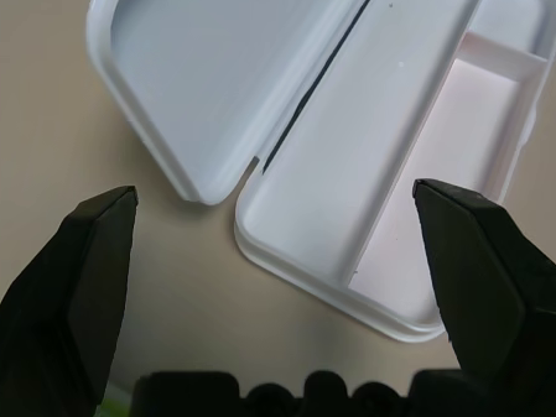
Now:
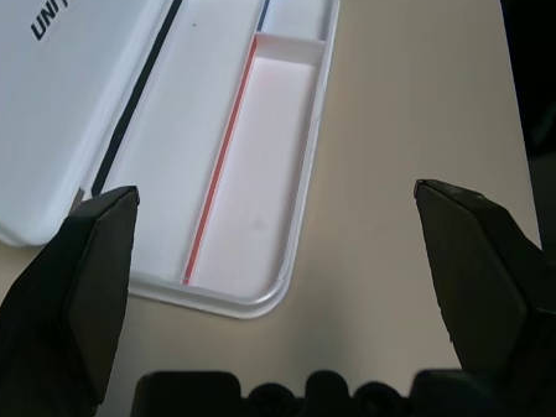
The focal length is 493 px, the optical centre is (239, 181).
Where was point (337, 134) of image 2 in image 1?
[532, 164]
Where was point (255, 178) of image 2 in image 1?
hidden
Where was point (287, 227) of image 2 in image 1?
hidden
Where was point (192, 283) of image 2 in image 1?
[350, 286]
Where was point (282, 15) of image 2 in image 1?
[491, 17]
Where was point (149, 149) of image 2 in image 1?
[327, 129]
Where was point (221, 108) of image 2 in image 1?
[409, 104]
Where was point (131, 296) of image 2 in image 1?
[283, 281]
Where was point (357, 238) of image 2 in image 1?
hidden
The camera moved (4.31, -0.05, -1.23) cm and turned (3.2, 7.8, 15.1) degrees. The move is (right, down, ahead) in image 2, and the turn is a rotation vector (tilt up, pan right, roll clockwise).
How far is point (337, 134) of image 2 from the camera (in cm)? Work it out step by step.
Same point in image 1: (532, 164)
Lens distortion: small
With the camera's turn undone = (532, 164) rotated by (-3.2, -7.8, -15.1) degrees = (437, 129)
Parallax in x = 437 - 337 = 100 px
Pixels from centre = 437 - 239 = 198 px
Depth = (focal length * move right - pixels from centre * move ahead) / parallax = (493 * 4.31 - 198 * (-1.23)) / 100 = (2124.83 - (-243.54)) / 100 = 2368.37 / 100 = 23.7 cm
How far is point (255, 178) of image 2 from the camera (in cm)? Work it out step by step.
Same point in image 1: hidden, so can't triangulate
Depth: about 21.4 cm
